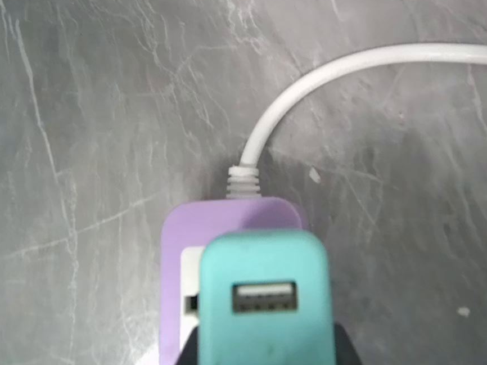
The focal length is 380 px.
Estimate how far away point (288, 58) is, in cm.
15.5
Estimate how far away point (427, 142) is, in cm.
14.1
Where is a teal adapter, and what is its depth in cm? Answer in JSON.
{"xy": [275, 361], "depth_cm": 6.7}
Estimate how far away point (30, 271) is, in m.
0.157
